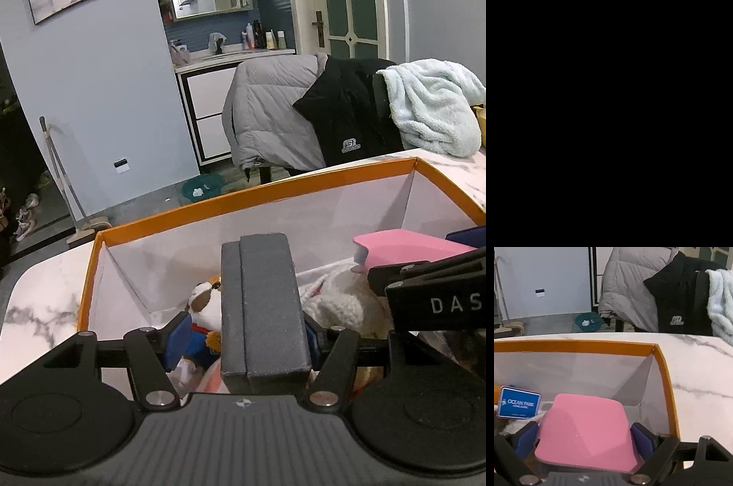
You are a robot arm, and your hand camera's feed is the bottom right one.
**Hey, how wide's the blue Ocean Park tag @ (519, 403)?**
3.7 cm

**Between the grey jacket @ (626, 285) and the pink foam block @ (586, 429), which is further from where the shot was taken?**
The grey jacket

**Distance, the blue Ocean Park tag @ (519, 403) to the grey jacket @ (626, 285)?**
63.7 cm

**If you measured from the camera, would the blue Ocean Park tag @ (519, 403) or the white marble table @ (714, 387) be closer?**
The blue Ocean Park tag

